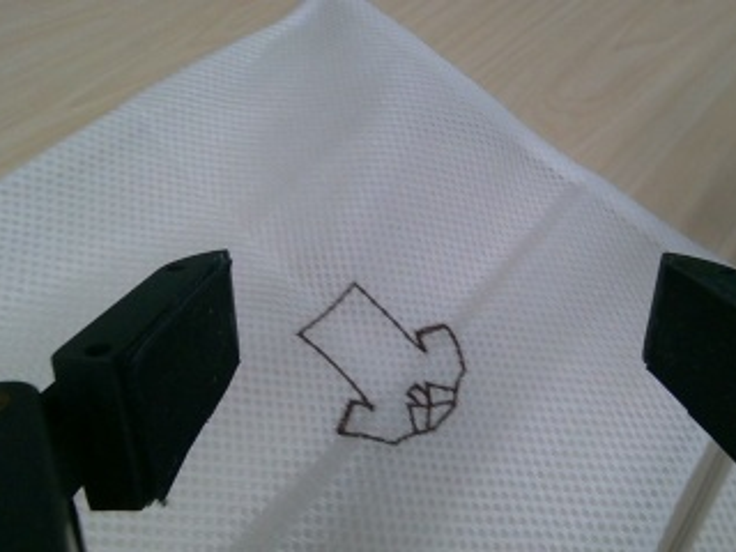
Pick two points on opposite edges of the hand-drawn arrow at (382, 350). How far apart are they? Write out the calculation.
Real span ≈ 6.9 cm
Edges: (355, 281), (416, 433)
Span in pixels = √((416 − 355)² + (433 − 281)²) = 164 px
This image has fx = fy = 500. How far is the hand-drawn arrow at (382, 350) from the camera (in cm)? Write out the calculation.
Depth = focal length × real span ÷ span in pixels = 500 × 6.9 ÷ 164 = 21.0 cm
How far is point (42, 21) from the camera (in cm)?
27.7
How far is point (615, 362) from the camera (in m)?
0.21
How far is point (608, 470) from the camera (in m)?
0.19
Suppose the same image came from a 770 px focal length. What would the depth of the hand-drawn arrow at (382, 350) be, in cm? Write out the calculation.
Depth = focal length × real span ÷ span in pixels = 770 × 6.9 ÷ 164 = 32.4 cm
